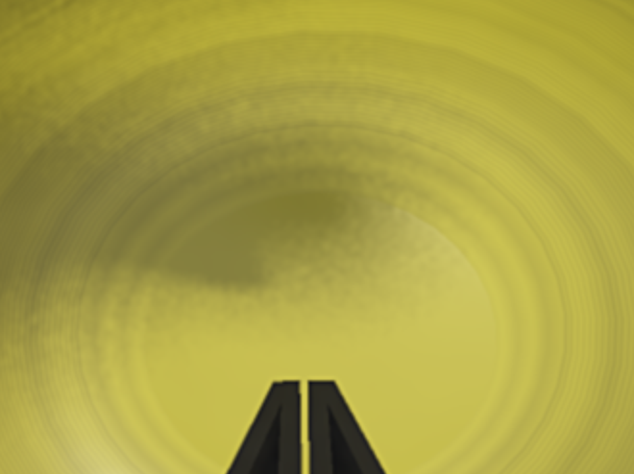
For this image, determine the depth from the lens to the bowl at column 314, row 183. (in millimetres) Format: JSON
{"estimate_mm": 115}
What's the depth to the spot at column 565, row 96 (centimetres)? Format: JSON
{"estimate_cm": 9.6}
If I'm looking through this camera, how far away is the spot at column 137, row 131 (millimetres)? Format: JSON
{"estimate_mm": 103}
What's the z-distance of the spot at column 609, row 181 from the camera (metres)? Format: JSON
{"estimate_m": 0.105}
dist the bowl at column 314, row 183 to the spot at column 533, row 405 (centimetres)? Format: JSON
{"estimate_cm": 6.7}
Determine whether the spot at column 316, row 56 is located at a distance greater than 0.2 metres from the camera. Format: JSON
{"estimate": false}
